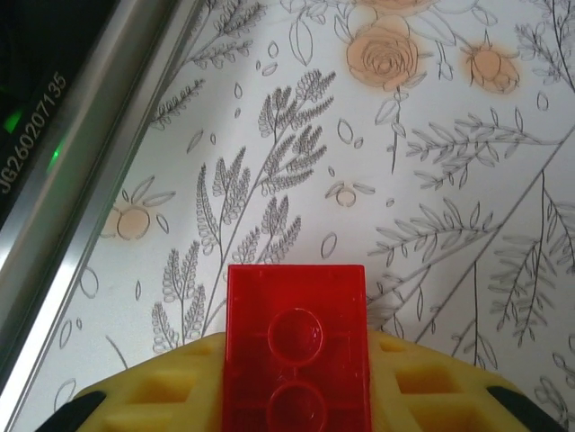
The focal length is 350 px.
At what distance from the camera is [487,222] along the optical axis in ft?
0.358

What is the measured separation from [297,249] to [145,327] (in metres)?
0.050

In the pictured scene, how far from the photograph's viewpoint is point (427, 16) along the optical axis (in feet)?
0.439

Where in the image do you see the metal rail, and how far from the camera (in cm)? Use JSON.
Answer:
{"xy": [99, 171], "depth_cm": 11.7}

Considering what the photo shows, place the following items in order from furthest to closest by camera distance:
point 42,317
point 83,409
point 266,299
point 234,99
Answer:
1. point 234,99
2. point 42,317
3. point 266,299
4. point 83,409

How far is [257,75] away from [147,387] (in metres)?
0.104

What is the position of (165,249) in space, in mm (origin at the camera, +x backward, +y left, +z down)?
(-108, 38, 10)

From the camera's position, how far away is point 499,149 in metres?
0.117

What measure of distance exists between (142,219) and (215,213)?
2.3 cm

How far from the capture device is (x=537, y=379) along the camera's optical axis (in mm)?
96

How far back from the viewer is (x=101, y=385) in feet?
0.216

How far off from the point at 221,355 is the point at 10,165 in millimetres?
93

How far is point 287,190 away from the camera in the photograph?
0.371ft

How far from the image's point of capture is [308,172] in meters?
0.115

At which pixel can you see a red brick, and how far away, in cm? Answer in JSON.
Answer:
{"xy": [296, 352], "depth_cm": 7.9}

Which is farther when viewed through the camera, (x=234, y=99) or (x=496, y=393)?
(x=234, y=99)

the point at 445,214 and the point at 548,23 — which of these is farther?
the point at 548,23

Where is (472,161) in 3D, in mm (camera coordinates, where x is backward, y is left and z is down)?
(-115, -60, -18)

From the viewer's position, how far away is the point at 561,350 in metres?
0.098
